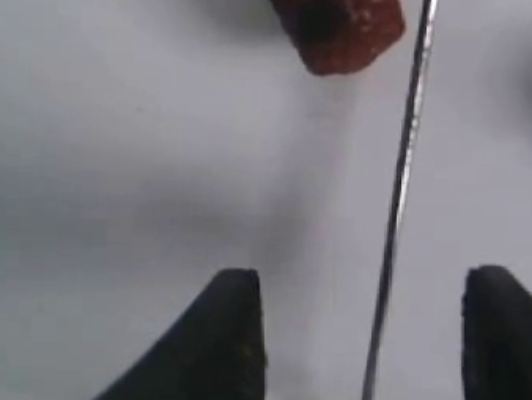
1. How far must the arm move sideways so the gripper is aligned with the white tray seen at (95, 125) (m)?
0.050 m left
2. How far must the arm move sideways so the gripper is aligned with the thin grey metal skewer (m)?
0.005 m right
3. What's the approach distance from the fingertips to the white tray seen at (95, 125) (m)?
0.036 m
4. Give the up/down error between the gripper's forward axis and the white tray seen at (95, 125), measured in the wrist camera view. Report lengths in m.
0.019 m up
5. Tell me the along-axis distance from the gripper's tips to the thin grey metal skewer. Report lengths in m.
0.027 m
